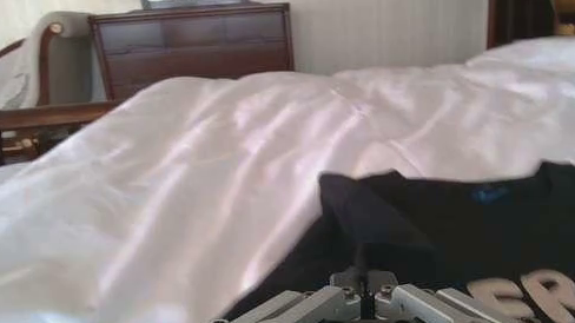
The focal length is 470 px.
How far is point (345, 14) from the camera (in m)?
3.40
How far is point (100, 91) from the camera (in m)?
3.08
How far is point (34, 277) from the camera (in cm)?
32.1
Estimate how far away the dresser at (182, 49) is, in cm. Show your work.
True size ≈ 114.0 cm
Edge pixels: (99, 58), (291, 39)
Apparent size = sqrt((291 - 99)^2 + (58 - 39)^2) = 193 px
Distance from the camera = focal length * true size / apparent size = 470 * 114.0 / 193 = 277.6 cm
